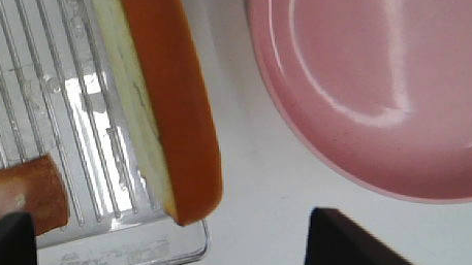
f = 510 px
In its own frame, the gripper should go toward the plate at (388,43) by 126 mm right and 6 mm up.
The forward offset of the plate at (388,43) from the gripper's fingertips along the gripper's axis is 180 mm.
